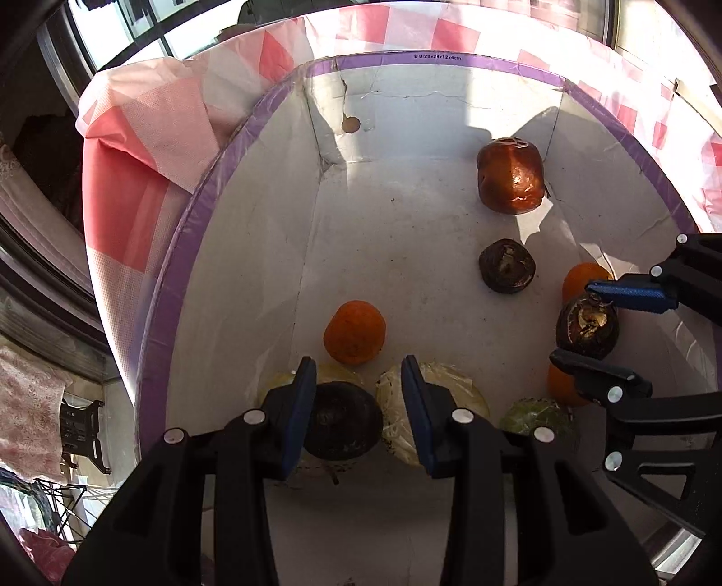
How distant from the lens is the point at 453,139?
0.23 meters

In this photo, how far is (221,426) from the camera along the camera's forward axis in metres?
0.11

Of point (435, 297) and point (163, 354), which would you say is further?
point (435, 297)

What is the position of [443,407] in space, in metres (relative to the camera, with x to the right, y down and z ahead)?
(0.028, 0.037, 0.084)

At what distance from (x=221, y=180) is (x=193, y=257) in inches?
1.73

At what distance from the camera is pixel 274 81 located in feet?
0.55

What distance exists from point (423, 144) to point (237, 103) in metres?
0.18

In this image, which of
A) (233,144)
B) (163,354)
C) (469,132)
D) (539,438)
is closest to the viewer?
(539,438)

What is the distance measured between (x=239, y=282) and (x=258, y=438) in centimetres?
8.9

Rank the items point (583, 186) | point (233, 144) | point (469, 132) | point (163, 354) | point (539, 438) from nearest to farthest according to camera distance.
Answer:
1. point (539, 438)
2. point (163, 354)
3. point (233, 144)
4. point (583, 186)
5. point (469, 132)

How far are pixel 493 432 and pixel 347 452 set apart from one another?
0.215 feet

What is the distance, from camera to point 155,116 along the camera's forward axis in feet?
0.24

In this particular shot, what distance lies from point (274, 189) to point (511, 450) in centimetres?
18.8

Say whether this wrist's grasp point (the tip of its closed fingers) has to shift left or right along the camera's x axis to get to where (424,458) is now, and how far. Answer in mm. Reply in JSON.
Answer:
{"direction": "right", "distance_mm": 20}

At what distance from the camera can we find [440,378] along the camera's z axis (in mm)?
143

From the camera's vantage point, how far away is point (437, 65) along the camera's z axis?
0.17m

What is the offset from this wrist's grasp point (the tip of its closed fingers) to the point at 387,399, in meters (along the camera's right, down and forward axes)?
(0.014, 0.017, 0.003)

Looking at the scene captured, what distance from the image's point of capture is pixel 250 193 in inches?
5.60

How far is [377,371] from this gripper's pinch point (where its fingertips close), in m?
0.05

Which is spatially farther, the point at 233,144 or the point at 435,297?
the point at 435,297

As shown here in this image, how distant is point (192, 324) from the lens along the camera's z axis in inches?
3.94

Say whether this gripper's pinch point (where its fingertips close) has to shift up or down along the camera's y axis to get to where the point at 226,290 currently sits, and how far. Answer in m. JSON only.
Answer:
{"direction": "up", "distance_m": 0.038}

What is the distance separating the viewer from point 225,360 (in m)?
0.12

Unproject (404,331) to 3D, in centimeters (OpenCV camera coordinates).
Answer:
(3.0, 2.4, 18.4)

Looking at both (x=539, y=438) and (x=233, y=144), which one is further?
(x=233, y=144)

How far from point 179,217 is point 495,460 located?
146 millimetres

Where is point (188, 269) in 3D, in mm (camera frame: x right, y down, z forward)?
(-71, -11, 99)
